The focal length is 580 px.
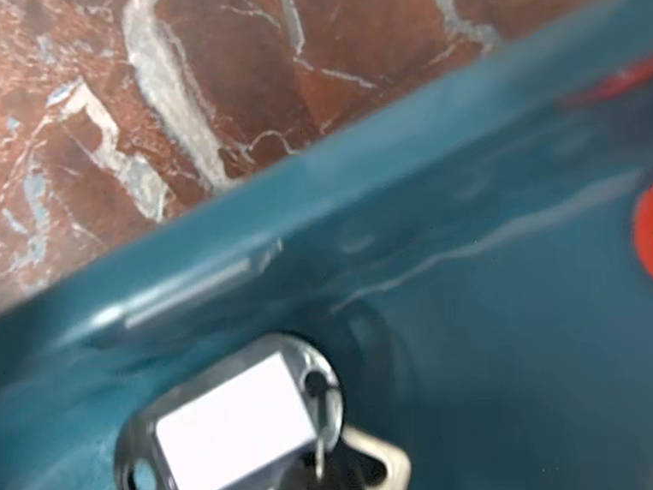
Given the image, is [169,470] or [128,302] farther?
[169,470]

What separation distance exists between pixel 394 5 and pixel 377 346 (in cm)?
6.2

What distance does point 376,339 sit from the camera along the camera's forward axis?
0.364 feet

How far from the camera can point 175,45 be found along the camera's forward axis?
0.389ft

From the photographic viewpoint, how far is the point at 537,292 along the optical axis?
10.6cm

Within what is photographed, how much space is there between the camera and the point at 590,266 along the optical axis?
104mm

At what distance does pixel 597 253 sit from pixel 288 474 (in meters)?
0.063

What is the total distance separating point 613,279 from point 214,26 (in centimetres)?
8.9

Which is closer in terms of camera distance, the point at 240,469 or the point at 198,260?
the point at 198,260

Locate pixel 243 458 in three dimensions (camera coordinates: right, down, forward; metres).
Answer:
(-0.014, 0.033, 0.103)

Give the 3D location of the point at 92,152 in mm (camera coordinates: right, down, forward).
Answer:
(-51, -19, 123)

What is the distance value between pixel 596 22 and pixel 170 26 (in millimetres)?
97

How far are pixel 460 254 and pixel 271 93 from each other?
48 millimetres

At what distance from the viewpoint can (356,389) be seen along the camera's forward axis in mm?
112

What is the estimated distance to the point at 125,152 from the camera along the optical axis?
12.1 cm

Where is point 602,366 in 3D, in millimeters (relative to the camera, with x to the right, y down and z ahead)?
(48, 19, 105)

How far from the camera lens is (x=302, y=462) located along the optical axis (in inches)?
3.82

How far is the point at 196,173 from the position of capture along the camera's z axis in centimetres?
11.9

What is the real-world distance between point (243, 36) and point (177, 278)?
0.078 m

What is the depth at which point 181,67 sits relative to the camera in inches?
4.66
